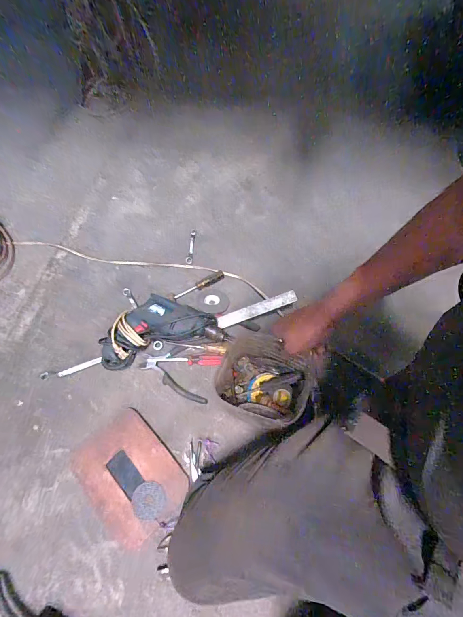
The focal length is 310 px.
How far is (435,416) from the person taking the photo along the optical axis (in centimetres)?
29.1

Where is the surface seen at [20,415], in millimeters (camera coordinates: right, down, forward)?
(-447, 226, 662)

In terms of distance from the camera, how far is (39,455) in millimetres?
631

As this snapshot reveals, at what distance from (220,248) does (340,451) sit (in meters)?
0.61

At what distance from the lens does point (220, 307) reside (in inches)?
29.78

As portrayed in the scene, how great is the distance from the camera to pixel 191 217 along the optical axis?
2.891ft

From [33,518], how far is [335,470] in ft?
1.85

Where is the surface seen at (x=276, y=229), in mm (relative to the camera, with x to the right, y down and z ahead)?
(123, -217, 852)

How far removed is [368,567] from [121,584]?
0.44 m

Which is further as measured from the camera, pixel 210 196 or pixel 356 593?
pixel 210 196

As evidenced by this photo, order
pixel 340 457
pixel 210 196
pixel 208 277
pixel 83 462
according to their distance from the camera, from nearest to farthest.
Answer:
pixel 340 457 → pixel 83 462 → pixel 208 277 → pixel 210 196

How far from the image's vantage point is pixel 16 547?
0.56 m

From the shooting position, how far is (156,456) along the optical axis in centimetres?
62.2

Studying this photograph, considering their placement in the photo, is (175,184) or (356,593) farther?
(175,184)

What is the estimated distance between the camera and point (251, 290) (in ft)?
2.54

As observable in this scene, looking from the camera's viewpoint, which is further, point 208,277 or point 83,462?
point 208,277

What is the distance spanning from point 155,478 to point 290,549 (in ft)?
1.08

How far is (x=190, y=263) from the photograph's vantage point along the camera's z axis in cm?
82.1

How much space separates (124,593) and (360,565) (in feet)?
1.42

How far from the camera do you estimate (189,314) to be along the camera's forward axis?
2.273ft

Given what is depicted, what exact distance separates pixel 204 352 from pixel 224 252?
303mm

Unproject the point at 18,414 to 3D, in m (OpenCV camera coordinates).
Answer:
(-0.452, 0.225, 0.662)

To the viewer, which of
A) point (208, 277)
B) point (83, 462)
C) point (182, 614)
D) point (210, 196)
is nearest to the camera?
point (182, 614)
